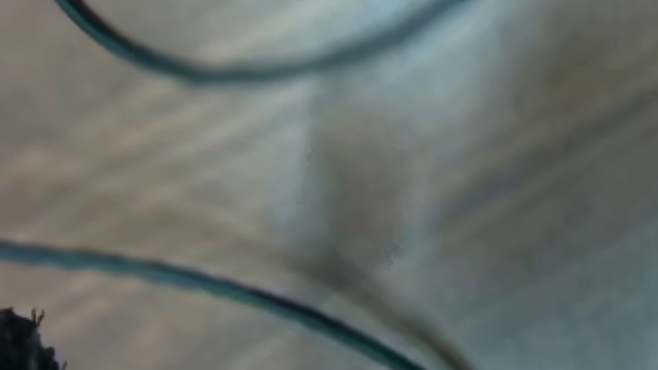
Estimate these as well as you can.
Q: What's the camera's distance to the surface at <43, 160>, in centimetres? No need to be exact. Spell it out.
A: twenty-one centimetres
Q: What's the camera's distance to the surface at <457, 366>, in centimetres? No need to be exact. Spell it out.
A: nineteen centimetres
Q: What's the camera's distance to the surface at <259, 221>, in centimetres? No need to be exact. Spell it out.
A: twenty centimetres
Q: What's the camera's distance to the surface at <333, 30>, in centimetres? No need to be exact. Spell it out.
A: eighteen centimetres
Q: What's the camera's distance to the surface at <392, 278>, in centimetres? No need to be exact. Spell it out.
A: nineteen centimetres
